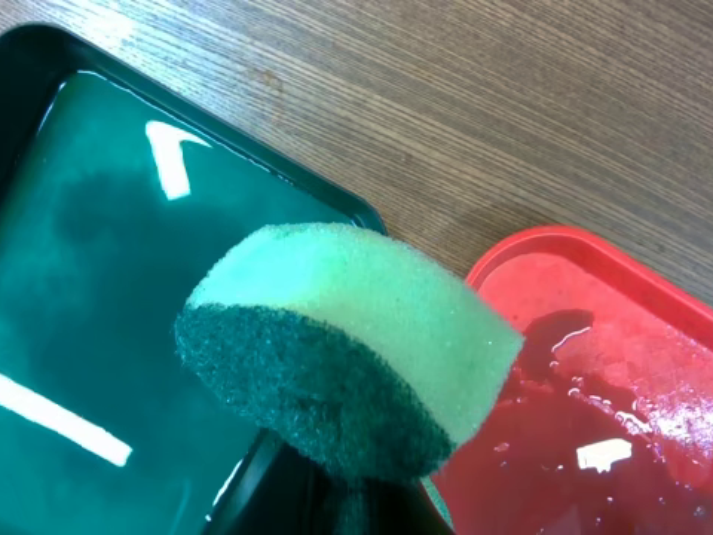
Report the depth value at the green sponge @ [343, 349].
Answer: 6.3 cm
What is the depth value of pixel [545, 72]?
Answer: 24.8 cm
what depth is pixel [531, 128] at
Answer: 25.0 cm
